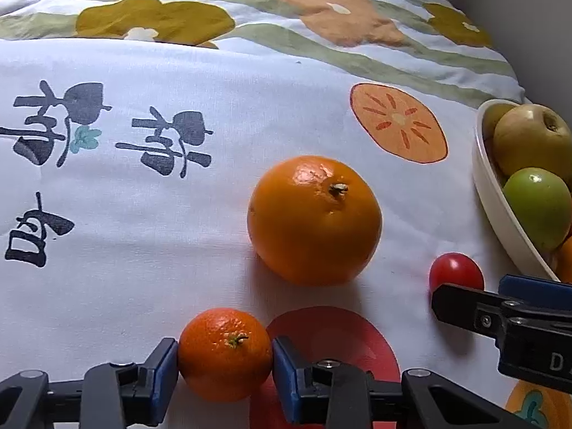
* **the large orange located at (315, 216) real width (m):** 0.060
* **the small red tomato-the large orange located at (315, 216) closer to camera:** large orange
